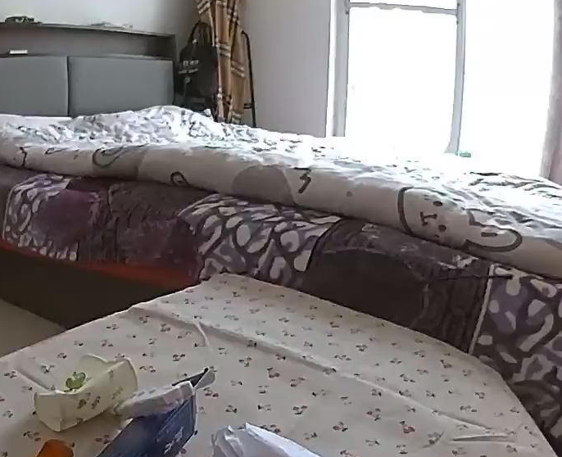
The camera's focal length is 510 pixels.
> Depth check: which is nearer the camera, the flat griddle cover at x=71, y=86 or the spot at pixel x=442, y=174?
The camera can't see the flat griddle cover from here.
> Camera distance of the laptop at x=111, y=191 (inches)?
No laptop in view, so I can't say.
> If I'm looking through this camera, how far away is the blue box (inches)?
12.4 inches
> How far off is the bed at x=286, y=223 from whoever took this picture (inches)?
32.7 inches
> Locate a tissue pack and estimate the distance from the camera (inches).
x=87, y=391, 15.6 inches
